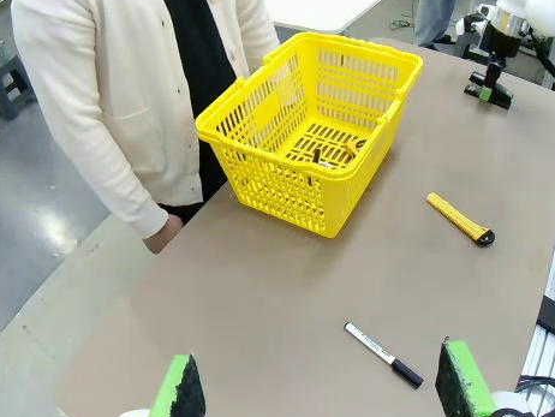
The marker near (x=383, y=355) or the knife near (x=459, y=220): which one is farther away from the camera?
the knife
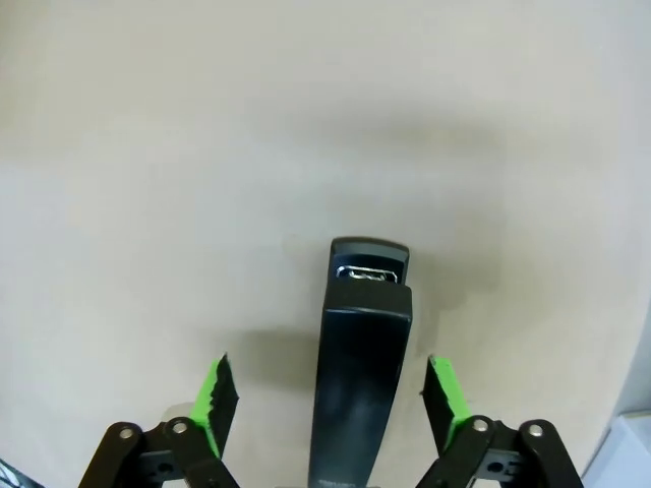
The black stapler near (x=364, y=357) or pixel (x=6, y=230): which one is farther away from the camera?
pixel (x=6, y=230)
